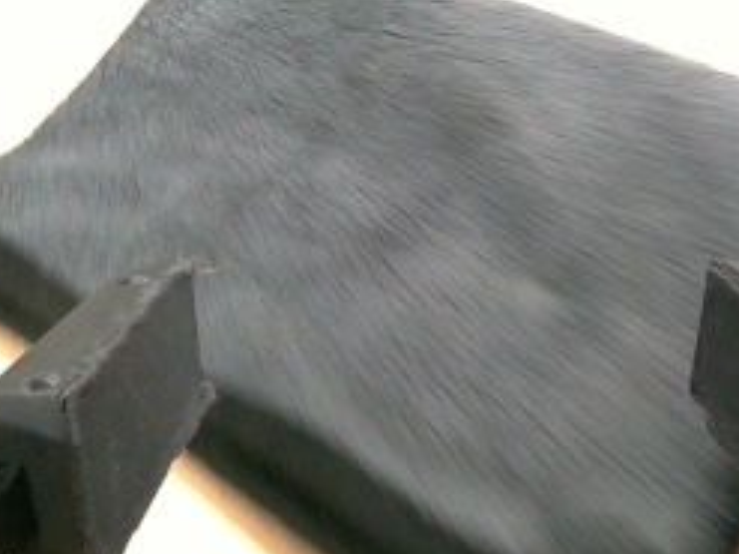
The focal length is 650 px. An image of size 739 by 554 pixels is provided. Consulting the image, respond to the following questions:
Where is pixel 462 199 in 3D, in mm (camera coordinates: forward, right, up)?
(193, 28, 23)

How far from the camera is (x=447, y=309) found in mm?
173

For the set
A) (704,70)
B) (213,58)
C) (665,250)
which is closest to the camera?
(665,250)

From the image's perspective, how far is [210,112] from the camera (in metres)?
0.224

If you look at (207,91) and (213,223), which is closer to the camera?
(213,223)

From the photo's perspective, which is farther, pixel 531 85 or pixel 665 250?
pixel 531 85

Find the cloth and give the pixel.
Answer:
[435, 241]

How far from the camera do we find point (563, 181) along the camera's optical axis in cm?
19.0

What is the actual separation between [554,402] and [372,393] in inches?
1.75

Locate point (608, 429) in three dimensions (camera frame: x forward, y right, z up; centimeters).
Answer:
(15.1, 5.6, -3.6)

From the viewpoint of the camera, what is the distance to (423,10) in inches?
9.38

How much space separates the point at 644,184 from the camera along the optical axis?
0.620ft

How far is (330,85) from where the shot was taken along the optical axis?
8.90 inches

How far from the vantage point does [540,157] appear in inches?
7.70

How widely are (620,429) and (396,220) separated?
3.28 inches

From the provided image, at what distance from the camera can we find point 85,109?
23.1 centimetres

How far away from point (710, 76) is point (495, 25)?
0.075 m

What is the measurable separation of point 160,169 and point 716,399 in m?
0.176
